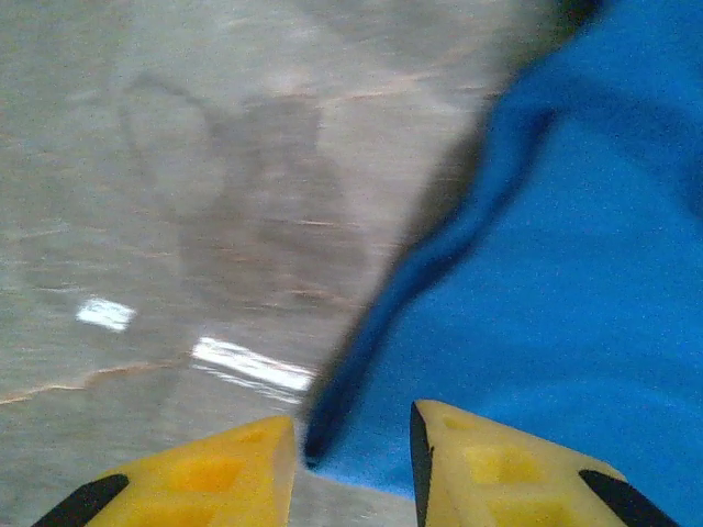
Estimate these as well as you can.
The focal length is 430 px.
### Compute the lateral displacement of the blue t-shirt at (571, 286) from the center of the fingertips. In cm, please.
Right: 7.5 cm

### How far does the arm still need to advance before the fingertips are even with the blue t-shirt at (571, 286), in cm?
6.2 cm

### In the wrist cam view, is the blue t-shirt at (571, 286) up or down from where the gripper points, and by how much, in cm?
Up: 0.1 cm

